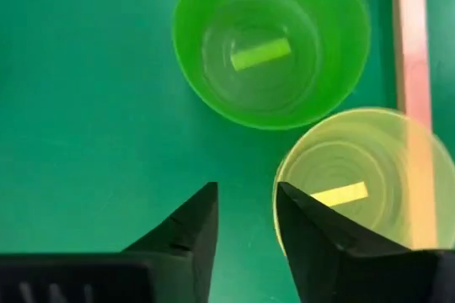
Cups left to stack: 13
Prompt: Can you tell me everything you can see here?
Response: I can see a green bowl, a translucent yellow bowl, a yellowish strip in each of them, a pinkish strip along the right, a green surface and black gripper fingers.

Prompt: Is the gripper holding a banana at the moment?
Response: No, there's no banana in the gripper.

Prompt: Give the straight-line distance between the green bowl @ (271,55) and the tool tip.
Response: 13.3 cm

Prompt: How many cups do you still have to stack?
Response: 13 cups

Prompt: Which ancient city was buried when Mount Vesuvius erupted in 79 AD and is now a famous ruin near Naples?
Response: Pompeii

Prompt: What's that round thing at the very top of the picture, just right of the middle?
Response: It's a green bowl or cup with a yellowish strip in it.

